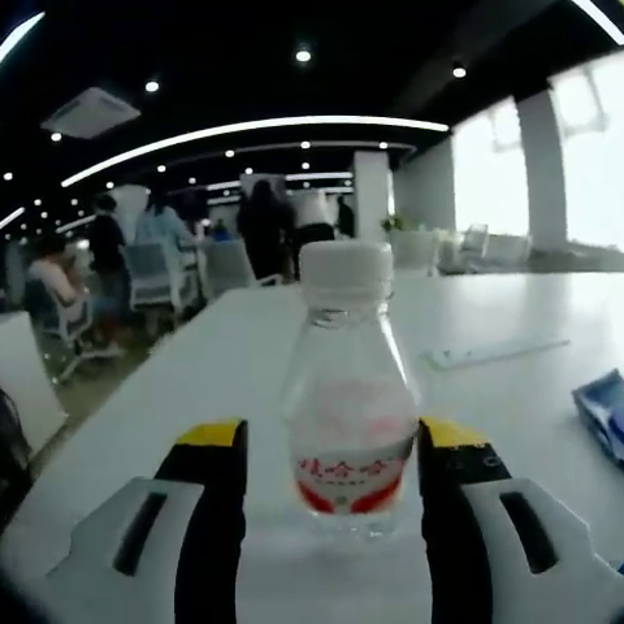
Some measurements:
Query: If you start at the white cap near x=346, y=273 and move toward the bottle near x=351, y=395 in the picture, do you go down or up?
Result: Down
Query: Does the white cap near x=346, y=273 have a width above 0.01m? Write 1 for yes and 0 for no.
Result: 1
